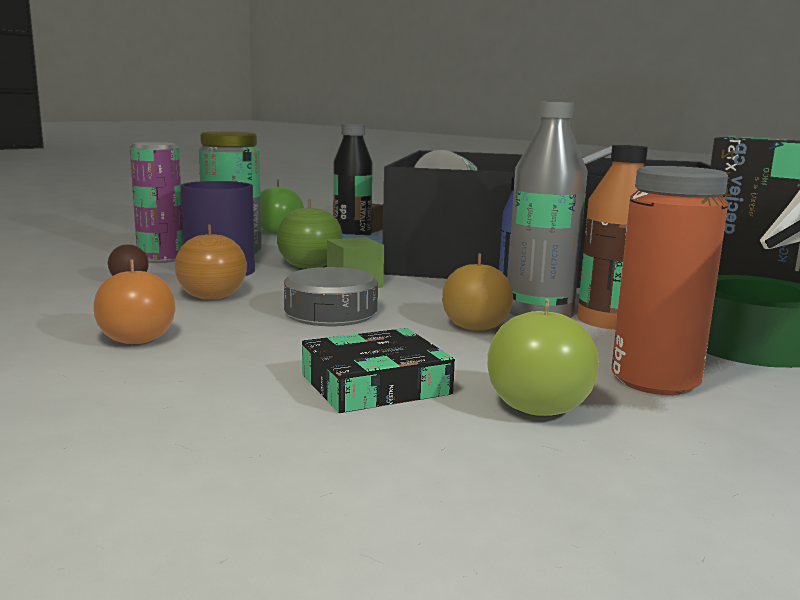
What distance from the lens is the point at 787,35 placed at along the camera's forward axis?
8.711 ft

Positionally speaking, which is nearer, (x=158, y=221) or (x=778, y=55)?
(x=158, y=221)

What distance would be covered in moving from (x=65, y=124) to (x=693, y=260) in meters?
3.764

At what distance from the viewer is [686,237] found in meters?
0.486

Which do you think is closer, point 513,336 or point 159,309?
point 513,336

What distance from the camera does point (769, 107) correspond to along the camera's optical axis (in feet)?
8.977

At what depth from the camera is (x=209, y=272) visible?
690 millimetres

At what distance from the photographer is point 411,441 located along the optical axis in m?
0.441

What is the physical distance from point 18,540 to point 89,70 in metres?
4.136

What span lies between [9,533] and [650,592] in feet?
0.931

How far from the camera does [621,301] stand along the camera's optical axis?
0.528 meters

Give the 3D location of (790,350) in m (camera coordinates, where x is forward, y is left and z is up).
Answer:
(0.579, -0.302, -0.039)

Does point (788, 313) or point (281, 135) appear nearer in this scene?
point (788, 313)

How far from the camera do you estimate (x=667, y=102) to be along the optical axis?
2.983m

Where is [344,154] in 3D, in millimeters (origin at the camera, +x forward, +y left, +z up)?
(955, 71, 185)

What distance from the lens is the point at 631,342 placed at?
1.706 feet

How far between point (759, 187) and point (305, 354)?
44.0 cm
